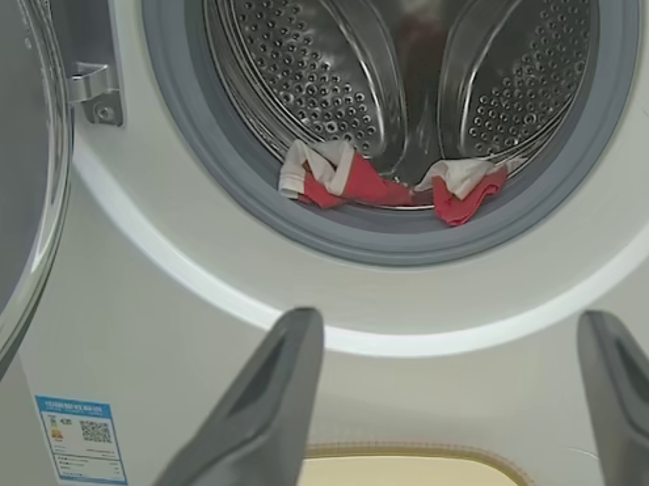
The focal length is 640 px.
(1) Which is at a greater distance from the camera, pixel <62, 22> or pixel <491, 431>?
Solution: Pixel <491, 431>.
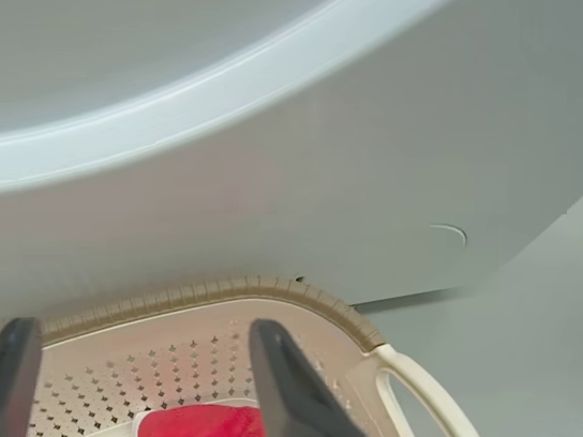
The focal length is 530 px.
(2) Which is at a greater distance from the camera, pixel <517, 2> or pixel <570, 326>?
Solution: Pixel <570, 326>.
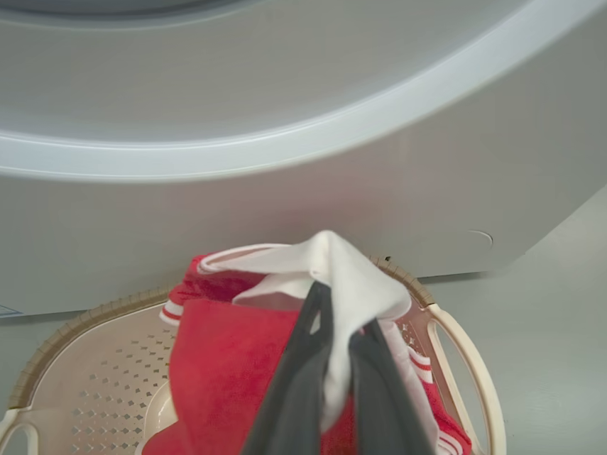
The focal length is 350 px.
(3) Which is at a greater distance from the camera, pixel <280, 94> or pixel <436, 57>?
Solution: Pixel <280, 94>.
